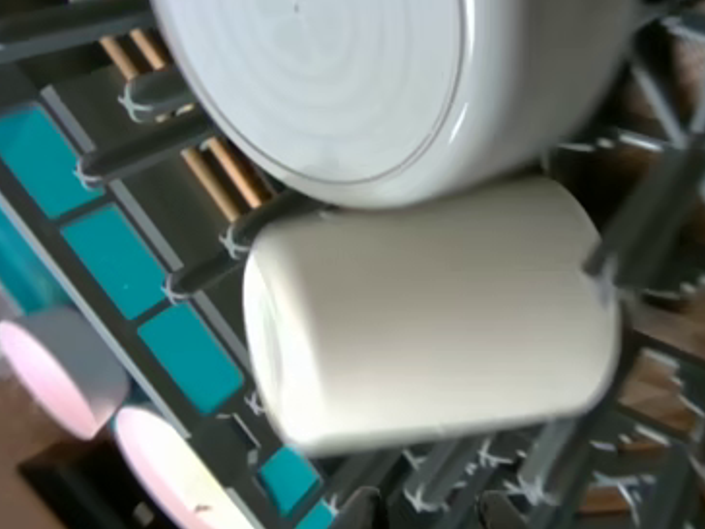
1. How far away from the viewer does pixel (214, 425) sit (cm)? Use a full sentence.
Along the camera's viewing axis, pixel (214, 425) is 29.2 cm out.
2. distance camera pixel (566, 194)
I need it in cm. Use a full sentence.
From the viewpoint of this photo, pixel (566, 194) is 16.9 cm away.
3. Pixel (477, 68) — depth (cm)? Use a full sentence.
From where the picture was taken, pixel (477, 68) is about 11.7 cm away.
